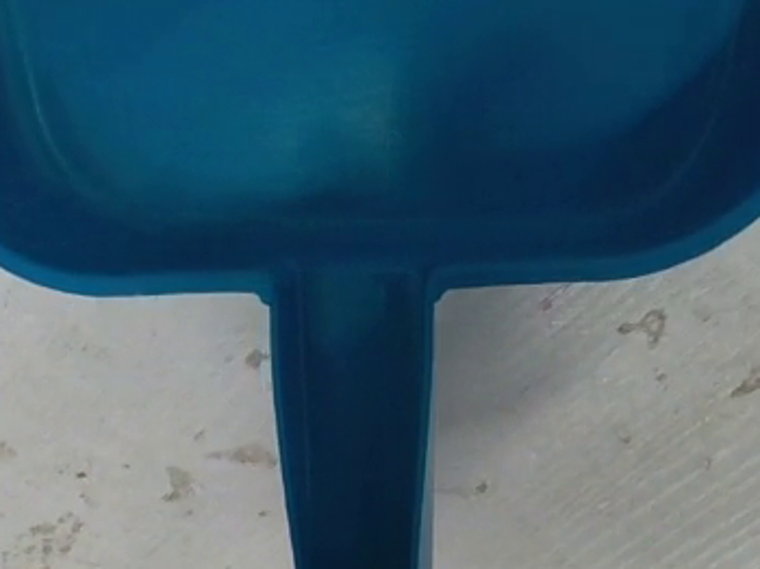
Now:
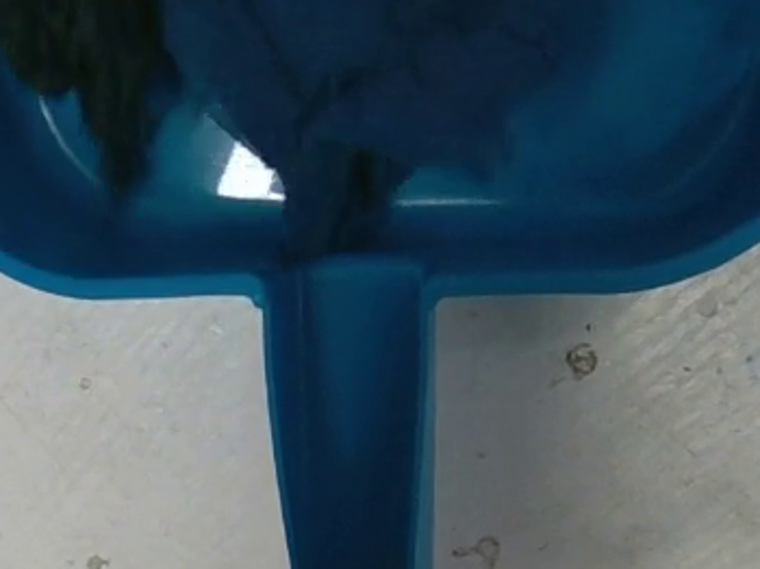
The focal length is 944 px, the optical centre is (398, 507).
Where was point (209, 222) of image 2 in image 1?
moved
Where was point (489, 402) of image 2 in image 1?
hidden
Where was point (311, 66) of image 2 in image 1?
moved
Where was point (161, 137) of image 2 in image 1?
out of view
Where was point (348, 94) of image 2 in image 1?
moved
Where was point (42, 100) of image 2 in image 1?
moved
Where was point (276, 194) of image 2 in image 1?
moved
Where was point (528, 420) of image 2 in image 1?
hidden
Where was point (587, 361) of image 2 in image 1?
out of view
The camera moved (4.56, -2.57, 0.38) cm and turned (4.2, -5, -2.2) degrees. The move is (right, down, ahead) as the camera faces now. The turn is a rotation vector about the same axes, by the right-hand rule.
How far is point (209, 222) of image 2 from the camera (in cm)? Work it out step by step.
Same point in image 1: it moved, so can't triangulate
Depth by eye ~ 13.1 cm
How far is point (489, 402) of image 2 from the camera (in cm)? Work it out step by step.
Same point in image 1: hidden, so can't triangulate
Depth by eye ~ 14.8 cm
